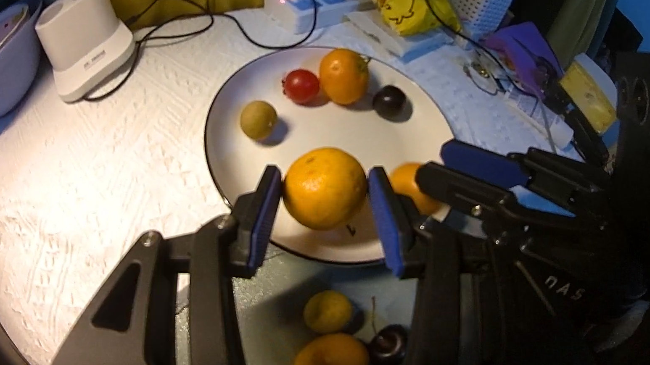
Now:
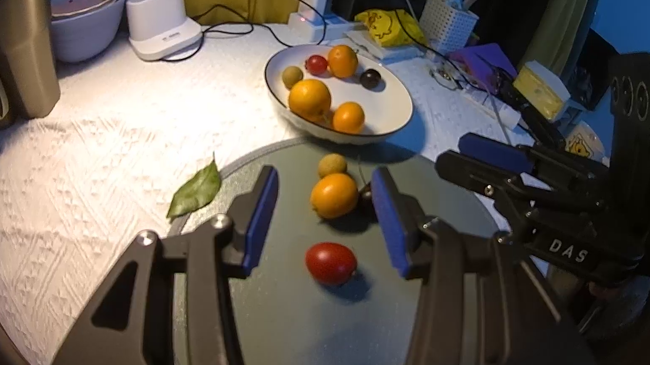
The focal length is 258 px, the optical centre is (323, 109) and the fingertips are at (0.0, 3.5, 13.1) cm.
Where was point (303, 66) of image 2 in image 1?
[279, 92]
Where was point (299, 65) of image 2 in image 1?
[270, 95]
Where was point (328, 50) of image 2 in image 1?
[320, 58]
